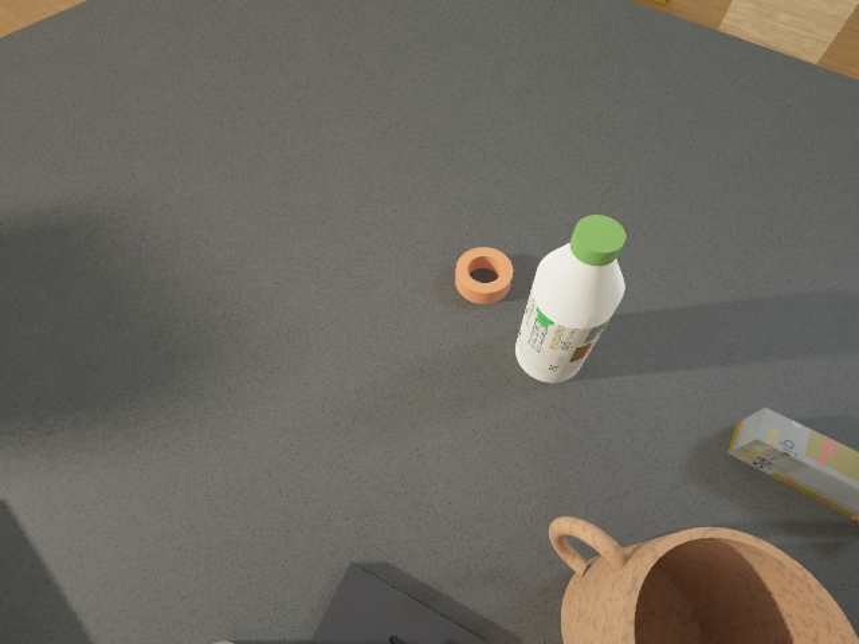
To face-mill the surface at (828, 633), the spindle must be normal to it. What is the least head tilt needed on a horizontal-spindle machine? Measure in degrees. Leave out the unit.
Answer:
1
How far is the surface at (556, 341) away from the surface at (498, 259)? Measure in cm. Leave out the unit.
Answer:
13.3
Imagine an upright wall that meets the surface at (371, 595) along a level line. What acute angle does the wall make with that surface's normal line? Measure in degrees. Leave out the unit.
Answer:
0
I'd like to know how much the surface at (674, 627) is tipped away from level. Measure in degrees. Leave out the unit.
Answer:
0
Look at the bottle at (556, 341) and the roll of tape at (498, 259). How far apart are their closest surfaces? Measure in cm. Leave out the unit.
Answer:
3.9
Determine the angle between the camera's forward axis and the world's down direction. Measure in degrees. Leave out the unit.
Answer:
30
